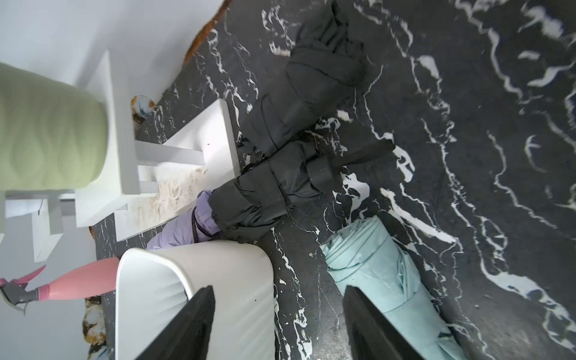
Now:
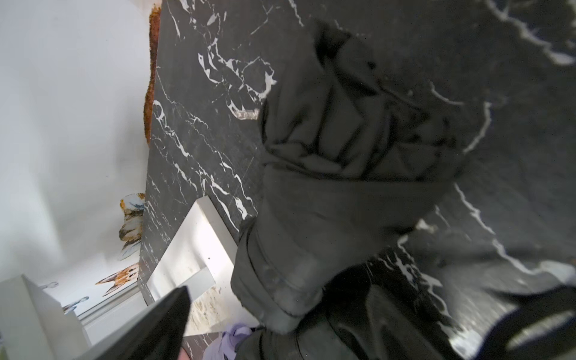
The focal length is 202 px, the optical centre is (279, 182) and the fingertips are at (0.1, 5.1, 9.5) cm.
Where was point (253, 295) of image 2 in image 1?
[255, 126]
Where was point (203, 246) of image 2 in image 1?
[207, 134]
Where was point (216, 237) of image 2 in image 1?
[224, 126]
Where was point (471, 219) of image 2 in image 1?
[366, 116]
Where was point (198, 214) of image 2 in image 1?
[215, 108]
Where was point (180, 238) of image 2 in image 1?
[186, 130]
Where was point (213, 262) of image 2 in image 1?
[210, 147]
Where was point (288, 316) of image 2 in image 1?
[272, 144]
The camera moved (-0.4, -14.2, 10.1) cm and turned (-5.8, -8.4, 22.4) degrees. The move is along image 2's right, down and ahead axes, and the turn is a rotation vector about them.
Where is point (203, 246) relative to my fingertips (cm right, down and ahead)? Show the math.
Match in image 1: (207, 134)
Lens distortion: small, but non-square pixels can throw off triangulation
Depth: about 25.2 cm
Right of the camera: about -9.5 cm
Down from the camera: about 7.4 cm
From the fingertips = (right, down, depth) - fingertips = (-9.5, 7.4, 25.2) - (0.1, 5.1, 9.5) = (-9.6, 2.3, 15.7) cm
If I closed now, would that point be between the fingertips? no
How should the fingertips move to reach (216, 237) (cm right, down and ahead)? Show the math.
Match in image 1: (224, 126)
Lens distortion: small, but non-square pixels can throw off triangulation
Depth: about 22.5 cm
Right of the camera: about -7.0 cm
Down from the camera: about 5.7 cm
From the fingertips = (right, down, depth) - fingertips = (-7.0, 5.7, 22.5) - (0.1, 5.1, 9.5) = (-7.1, 0.6, 13.0) cm
If I closed now, would that point be between the fingertips? no
